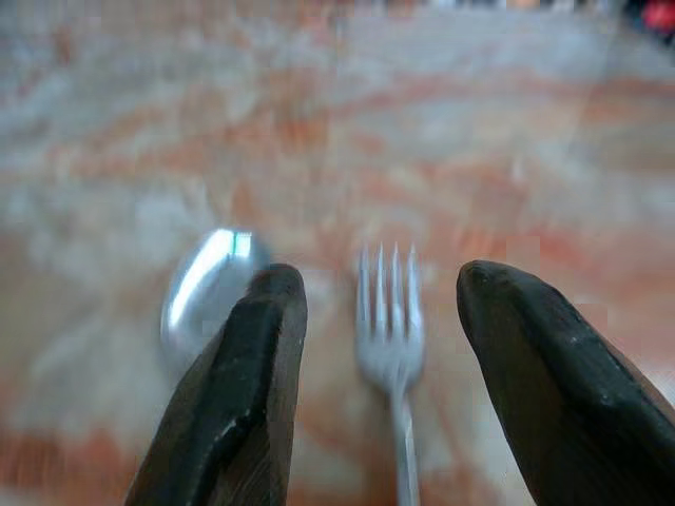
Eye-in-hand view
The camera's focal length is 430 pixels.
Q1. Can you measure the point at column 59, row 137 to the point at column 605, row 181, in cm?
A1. 33.4

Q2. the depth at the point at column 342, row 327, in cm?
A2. 15.1

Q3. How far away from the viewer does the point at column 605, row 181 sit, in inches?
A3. 9.1

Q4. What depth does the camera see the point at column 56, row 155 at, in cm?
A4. 25.7

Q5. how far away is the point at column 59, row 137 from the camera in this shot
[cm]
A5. 27.6

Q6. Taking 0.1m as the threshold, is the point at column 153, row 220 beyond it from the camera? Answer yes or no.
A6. Yes

